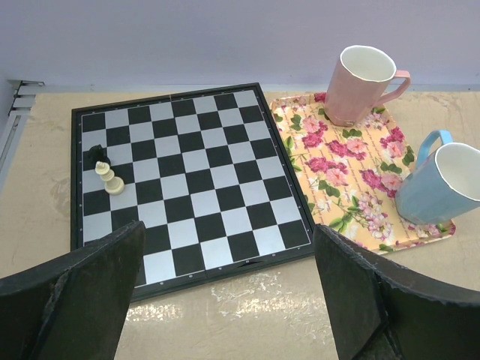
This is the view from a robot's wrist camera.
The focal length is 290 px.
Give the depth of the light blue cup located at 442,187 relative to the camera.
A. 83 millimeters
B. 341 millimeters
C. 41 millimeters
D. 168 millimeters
B. 341 millimeters
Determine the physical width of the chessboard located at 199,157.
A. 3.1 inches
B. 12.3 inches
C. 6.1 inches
B. 12.3 inches
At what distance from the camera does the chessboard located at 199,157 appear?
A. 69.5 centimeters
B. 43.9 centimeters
B. 43.9 centimeters
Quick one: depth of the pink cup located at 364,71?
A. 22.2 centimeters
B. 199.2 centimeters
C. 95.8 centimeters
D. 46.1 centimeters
D. 46.1 centimeters
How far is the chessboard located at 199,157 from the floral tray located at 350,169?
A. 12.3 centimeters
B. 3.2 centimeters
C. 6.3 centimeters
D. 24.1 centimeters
D. 24.1 centimeters
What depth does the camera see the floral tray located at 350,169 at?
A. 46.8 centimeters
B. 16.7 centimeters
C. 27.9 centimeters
A. 46.8 centimeters
